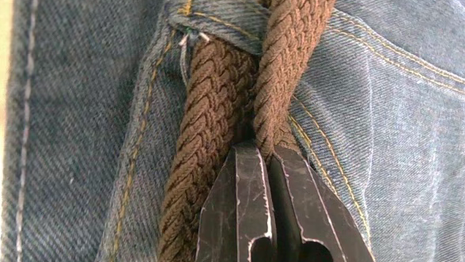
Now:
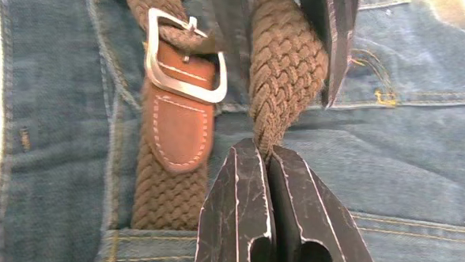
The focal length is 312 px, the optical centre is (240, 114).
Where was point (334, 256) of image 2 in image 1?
on the gripper
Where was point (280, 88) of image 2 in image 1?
moved
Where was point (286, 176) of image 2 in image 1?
on the gripper
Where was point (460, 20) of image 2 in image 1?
out of view
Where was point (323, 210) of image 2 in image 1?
on the gripper
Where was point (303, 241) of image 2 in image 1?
on the gripper
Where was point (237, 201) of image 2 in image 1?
on the gripper
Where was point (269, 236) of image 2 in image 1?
on the gripper
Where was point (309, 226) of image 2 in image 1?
on the gripper
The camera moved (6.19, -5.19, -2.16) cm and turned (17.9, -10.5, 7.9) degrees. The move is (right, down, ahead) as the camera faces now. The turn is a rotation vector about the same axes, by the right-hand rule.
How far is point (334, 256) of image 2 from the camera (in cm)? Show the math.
Same point in image 1: it moves with the camera, so can't triangulate
Depth ≈ 5.7 cm
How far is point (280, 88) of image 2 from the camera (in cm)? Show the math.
Same point in image 1: it moved, so can't triangulate
Depth ≈ 9.2 cm
